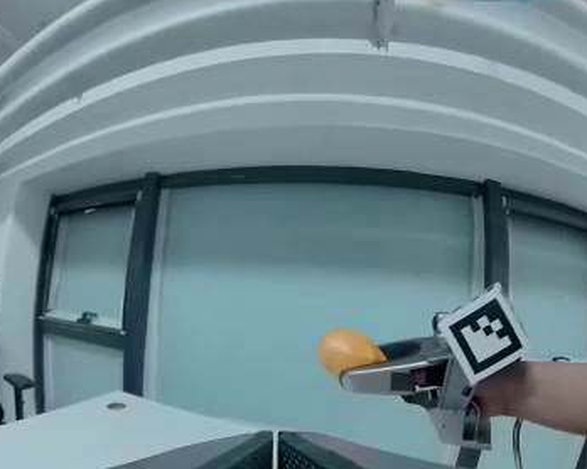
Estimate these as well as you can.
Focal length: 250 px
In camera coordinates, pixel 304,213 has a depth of 49.1 inches.
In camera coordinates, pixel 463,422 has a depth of 7.5 inches.
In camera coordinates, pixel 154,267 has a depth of 49.2 inches.
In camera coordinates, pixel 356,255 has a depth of 45.6 inches.
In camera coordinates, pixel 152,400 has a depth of 41.0 inches.
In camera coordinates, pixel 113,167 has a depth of 48.1 inches.
